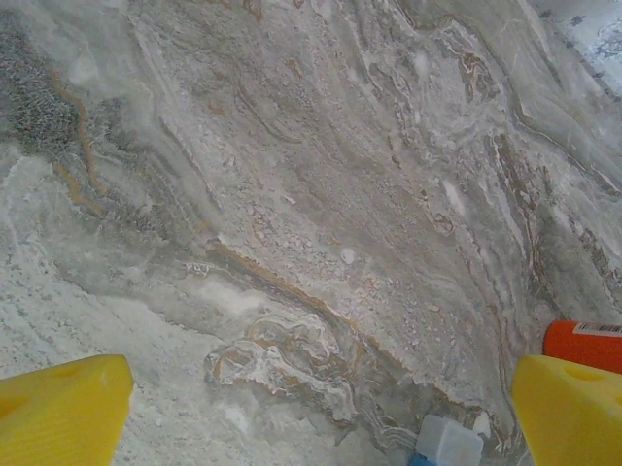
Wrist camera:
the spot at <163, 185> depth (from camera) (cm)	20.0
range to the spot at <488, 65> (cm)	34.8
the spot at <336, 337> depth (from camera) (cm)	24.1
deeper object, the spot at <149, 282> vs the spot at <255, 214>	spot at <255, 214>
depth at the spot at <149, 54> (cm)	20.3
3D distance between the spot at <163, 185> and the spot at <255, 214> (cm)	5.2
